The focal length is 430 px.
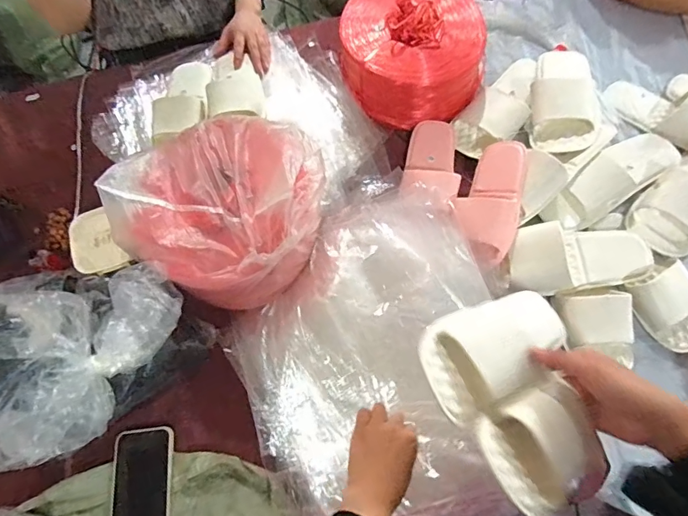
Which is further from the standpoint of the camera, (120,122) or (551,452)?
(120,122)

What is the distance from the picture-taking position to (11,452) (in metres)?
0.505

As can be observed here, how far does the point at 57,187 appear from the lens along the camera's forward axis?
78.1 cm

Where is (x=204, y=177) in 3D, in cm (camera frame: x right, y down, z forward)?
(-20.1, -11.7, 62.2)

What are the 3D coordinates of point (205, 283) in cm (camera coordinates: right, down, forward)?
(-18.1, 3.4, 56.7)

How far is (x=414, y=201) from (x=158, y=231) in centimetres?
37.3

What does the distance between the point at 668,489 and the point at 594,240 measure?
407 millimetres

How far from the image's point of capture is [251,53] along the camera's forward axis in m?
0.851

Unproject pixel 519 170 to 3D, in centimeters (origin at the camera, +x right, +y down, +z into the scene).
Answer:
(27.7, -13.8, 68.1)

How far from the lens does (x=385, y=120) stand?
79.6 centimetres

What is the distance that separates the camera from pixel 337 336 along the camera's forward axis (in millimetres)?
629

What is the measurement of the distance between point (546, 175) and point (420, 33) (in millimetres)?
319

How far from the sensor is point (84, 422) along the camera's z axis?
542mm

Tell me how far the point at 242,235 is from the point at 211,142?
0.172 m

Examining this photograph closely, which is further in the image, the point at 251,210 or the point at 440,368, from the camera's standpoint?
the point at 251,210

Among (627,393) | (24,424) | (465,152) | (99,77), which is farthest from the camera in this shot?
(99,77)

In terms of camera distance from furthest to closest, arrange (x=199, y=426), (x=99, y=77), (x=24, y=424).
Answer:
1. (x=99, y=77)
2. (x=199, y=426)
3. (x=24, y=424)

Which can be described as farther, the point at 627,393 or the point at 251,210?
the point at 251,210

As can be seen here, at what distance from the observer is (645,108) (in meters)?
0.770

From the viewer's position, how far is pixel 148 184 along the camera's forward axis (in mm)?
592

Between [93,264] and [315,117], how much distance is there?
448mm

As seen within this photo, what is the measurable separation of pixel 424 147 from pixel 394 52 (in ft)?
0.546

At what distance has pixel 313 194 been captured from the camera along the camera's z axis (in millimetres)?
584
